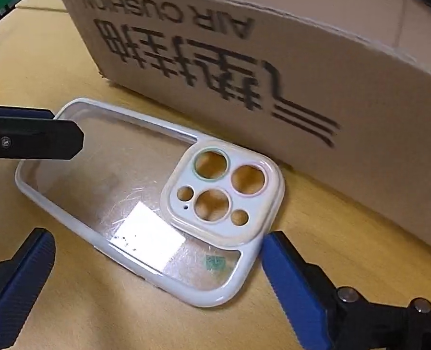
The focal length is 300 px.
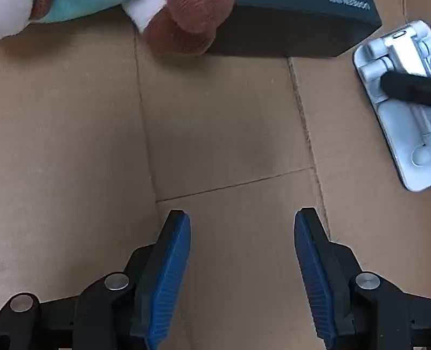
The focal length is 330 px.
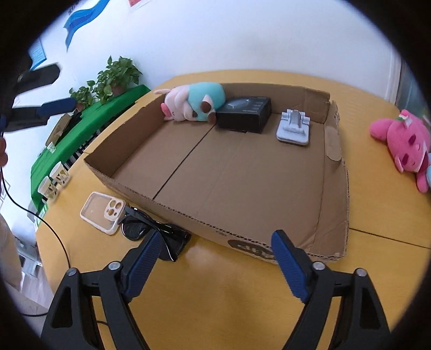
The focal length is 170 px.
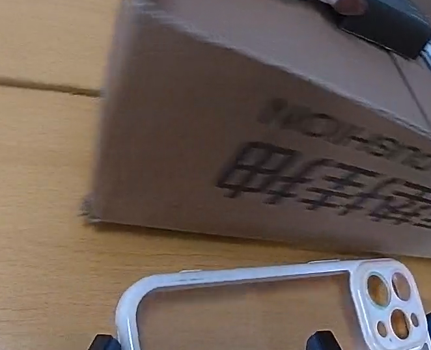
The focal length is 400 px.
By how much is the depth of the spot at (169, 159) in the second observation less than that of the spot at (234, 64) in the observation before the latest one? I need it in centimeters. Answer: 58.6
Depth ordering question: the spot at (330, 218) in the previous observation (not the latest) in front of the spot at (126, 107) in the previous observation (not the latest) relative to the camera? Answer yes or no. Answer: yes
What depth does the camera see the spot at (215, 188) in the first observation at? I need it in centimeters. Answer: 14.8
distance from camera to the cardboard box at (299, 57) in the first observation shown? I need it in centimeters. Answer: 10.0
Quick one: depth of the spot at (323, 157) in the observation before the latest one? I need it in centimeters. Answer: 27.7
